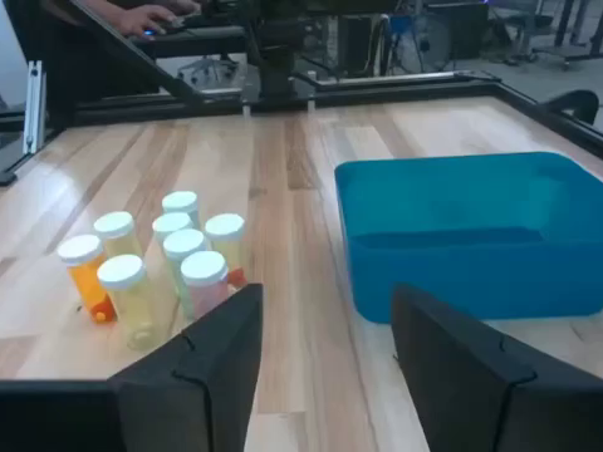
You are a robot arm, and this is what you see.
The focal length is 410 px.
Answer right or left: which side of the gripper is the teal basket located at 498,230 on in the image?
right

the spot where the carried pill bottle located at 79,251 is: what camera-relative move (left/right, up/down, forward/back) gets the teal basket located at 498,230 there? In millimetres, please. Count left and up and forward as positive.
+318, -13, -97

